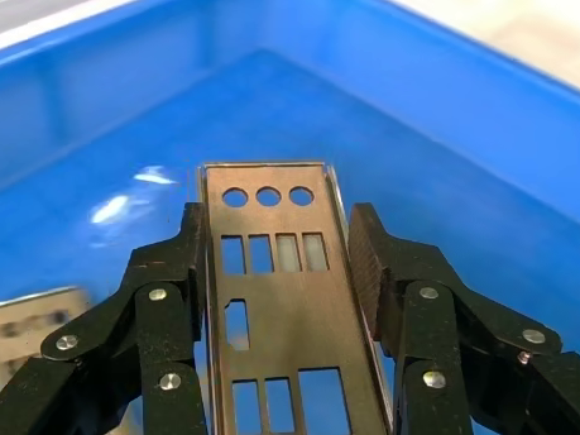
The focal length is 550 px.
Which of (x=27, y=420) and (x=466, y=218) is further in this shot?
(x=466, y=218)

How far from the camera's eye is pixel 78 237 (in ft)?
0.90

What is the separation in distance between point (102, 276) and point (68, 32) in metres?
0.13

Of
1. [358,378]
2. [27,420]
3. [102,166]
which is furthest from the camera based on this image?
[102,166]

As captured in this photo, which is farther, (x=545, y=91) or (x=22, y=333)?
(x=545, y=91)

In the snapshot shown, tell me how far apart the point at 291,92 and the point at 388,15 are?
0.08 metres

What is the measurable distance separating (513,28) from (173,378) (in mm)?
537

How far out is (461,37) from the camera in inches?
13.26

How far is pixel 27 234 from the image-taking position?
26.9 centimetres

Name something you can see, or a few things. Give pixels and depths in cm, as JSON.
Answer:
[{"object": "thin silvery plate", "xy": [278, 318], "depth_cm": 15.4}]

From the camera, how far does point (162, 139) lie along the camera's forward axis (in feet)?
1.09

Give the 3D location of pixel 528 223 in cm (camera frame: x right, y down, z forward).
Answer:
(14.0, 0.3, 33.8)

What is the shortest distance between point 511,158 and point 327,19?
0.490 ft

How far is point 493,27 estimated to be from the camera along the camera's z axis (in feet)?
1.73

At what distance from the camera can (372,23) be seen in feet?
1.17

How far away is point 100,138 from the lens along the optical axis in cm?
32.5

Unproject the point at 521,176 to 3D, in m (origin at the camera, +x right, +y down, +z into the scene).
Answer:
(0.143, -0.026, 0.356)

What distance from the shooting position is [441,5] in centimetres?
53.9
